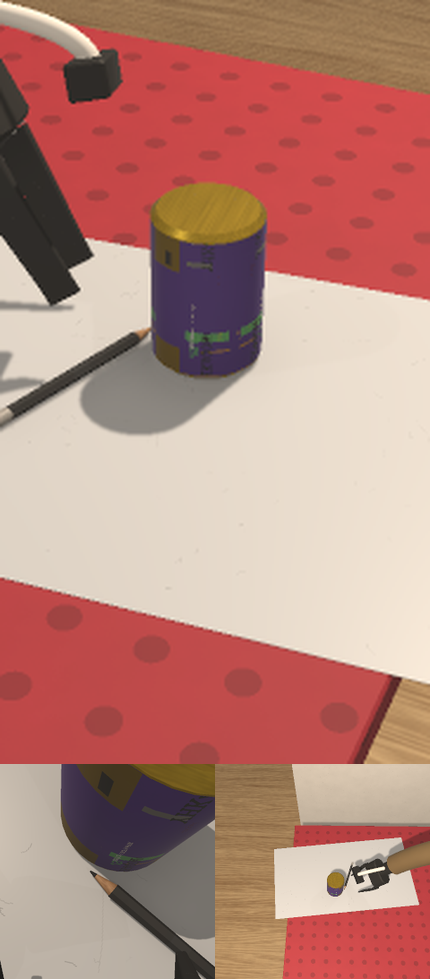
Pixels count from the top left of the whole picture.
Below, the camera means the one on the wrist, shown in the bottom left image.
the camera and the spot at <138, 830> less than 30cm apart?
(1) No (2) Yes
2
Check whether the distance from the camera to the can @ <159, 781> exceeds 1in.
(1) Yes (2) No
1
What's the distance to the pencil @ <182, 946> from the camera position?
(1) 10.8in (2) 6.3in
2
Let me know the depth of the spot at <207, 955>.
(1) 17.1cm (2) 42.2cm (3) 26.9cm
1
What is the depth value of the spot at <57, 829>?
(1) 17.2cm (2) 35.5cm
1
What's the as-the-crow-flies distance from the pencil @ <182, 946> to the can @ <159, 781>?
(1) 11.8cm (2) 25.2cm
1
